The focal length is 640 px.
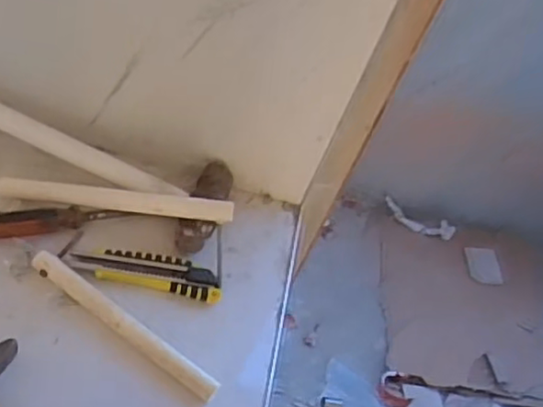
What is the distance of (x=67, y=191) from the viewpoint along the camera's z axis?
615 mm

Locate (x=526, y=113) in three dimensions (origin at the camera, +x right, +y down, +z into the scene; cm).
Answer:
(69.2, -24.0, 200.0)

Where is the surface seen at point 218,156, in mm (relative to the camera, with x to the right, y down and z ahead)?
(-59, -49, 695)

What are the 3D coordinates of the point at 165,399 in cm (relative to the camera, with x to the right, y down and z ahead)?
(-9.1, 16.9, 53.8)

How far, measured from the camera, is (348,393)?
5.307 ft

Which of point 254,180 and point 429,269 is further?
point 429,269

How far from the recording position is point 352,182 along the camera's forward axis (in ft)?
6.902

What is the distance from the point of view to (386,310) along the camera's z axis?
6.077ft

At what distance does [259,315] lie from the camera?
617mm

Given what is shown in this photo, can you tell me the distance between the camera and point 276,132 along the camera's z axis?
66.3cm

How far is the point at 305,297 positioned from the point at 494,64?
0.817m

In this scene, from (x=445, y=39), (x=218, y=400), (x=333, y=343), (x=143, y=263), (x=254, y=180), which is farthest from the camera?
(x=445, y=39)

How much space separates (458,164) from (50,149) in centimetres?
161.7

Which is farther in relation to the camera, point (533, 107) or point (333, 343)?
point (533, 107)

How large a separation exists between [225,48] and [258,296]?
0.235m

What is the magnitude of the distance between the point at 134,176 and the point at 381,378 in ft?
3.973

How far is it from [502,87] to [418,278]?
57.4 centimetres

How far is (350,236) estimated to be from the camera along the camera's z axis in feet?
6.601

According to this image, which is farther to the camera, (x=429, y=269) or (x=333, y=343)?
(x=429, y=269)

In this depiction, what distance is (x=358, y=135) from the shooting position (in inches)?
27.76

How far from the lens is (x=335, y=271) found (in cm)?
189.1

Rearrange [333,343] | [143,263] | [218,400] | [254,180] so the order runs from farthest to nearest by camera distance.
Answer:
1. [333,343]
2. [254,180]
3. [143,263]
4. [218,400]

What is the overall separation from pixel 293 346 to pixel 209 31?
3.997 ft
